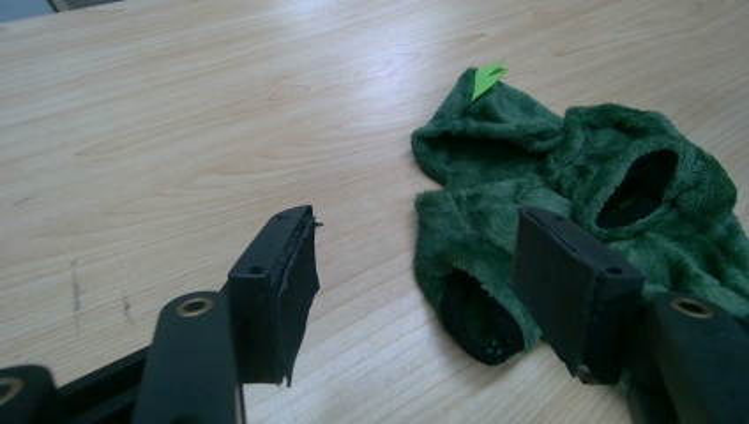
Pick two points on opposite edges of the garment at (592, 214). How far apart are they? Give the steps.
Physical size ≈ 16.1 cm
Edges: (416, 217), (733, 212)
Size in the image = sqrt((733 - 416)^2 + (217 - 212)^2) = 317 px
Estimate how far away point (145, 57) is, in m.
0.300
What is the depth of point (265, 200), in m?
0.227
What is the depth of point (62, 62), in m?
0.291
